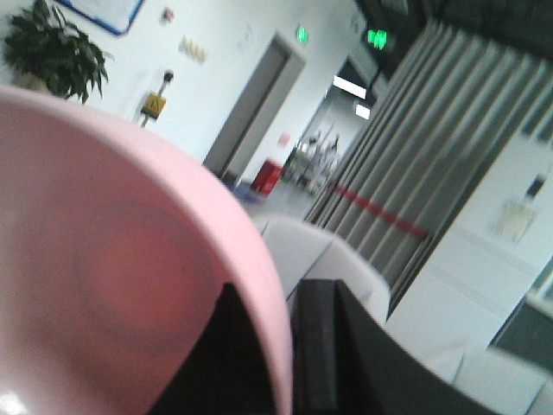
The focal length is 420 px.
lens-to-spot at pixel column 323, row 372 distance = 0.09 meters
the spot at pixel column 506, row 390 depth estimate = 0.85 meters
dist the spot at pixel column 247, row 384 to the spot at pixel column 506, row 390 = 0.96 meters
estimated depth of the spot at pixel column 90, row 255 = 0.15 meters
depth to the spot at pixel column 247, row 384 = 0.08 meters
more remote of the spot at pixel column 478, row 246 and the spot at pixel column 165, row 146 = The spot at pixel column 478, row 246
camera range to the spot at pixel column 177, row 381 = 0.08 meters
